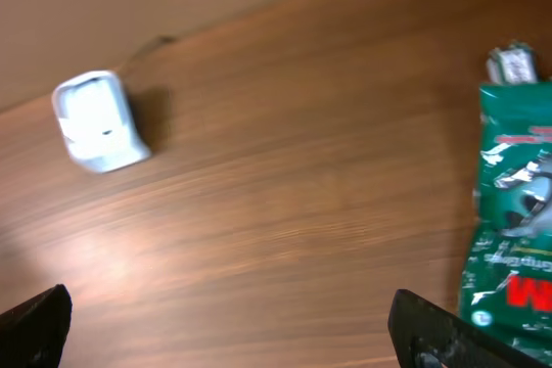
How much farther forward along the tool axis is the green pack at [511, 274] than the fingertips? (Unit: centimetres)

~19.1 cm

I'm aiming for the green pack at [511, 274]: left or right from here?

right

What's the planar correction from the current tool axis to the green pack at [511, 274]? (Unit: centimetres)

right 28.0 cm, then down 14.8 cm

